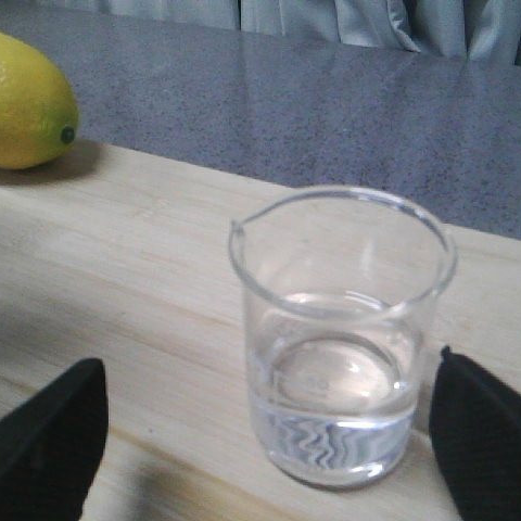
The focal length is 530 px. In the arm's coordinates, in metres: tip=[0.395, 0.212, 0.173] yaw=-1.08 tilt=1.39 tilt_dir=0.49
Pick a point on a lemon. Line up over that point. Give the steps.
Lemon: pixel (2, 109)
Going straight down, the gripper lands at: (286, 478)
Gap right in the picture ≈ -0.120 m
Gap up in the picture ≈ 0.157 m
Picture right, in the arm's axes = (cos(yaw), sin(yaw)) = (cos(-1.08), sin(-1.08)) = (0.471, -0.882)
Picture up, in the arm's axes = (-sin(yaw), cos(yaw)) = (0.882, 0.471)
Move = gap right * picture right + gap up * picture up = -0.120 * (0.471, -0.882) + 0.157 * (0.882, 0.471) = (0.082, 0.180) m
New position = tip + move = (0.395, 0.212) + (0.082, 0.180) = (0.477, 0.392) m
Length of the move = sqrt(0.082^2 + 0.180^2) = 0.198 m
Lined up before the move (within 0.02 m)? 0.198 >= 0.02, so no
